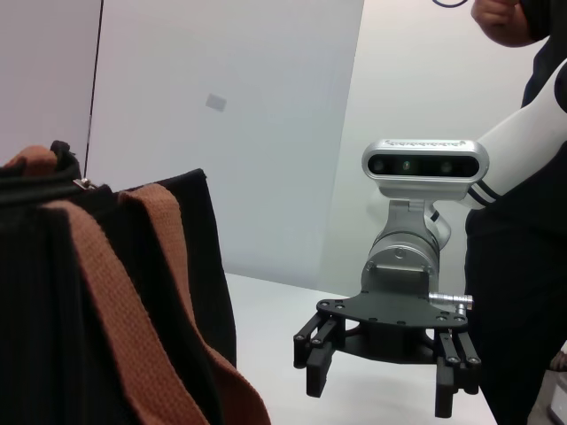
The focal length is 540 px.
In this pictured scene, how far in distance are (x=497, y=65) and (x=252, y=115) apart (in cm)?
125.0

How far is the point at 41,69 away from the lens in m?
0.722

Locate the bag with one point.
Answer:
[54, 300]

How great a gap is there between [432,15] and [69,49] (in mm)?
1338

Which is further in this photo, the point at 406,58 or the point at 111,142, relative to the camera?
the point at 406,58

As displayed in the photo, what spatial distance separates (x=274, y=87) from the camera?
2.682 ft

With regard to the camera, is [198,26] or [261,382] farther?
[198,26]

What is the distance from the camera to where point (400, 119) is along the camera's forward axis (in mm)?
1832

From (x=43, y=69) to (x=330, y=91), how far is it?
15.69 inches

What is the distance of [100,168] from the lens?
869 millimetres

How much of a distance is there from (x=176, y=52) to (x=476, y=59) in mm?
1266

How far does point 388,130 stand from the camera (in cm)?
184.3

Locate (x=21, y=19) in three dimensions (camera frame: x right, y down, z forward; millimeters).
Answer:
(-313, -241, 667)

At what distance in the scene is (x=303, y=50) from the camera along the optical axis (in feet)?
2.629

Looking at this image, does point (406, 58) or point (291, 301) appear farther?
point (406, 58)

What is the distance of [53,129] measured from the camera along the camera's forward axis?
77.5cm

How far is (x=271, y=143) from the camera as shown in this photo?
2.734ft

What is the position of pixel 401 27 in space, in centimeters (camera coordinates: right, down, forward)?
(40.7, -61.5, 178.5)
